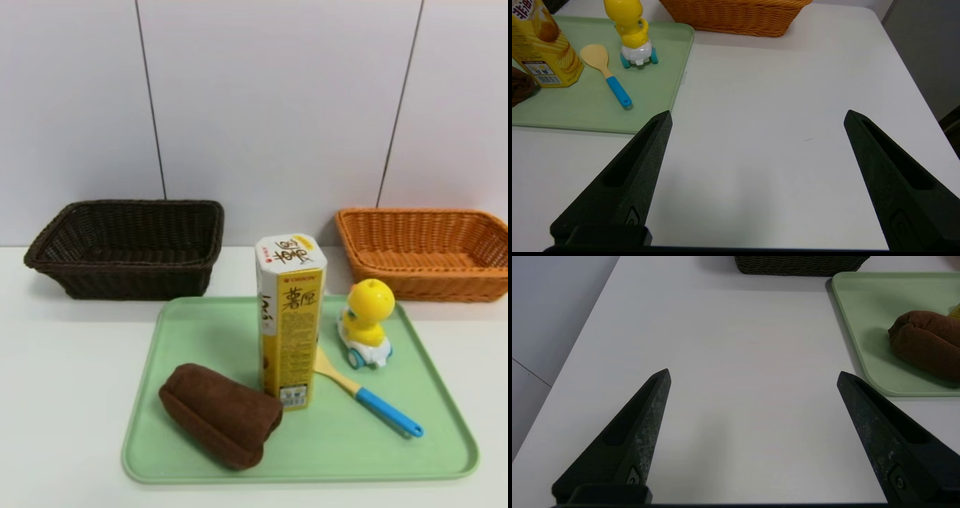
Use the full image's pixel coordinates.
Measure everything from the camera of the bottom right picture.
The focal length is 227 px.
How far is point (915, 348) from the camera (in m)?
0.287
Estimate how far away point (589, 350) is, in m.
0.336
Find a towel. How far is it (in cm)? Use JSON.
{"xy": [928, 342], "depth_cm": 27.1}
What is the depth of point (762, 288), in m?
0.419
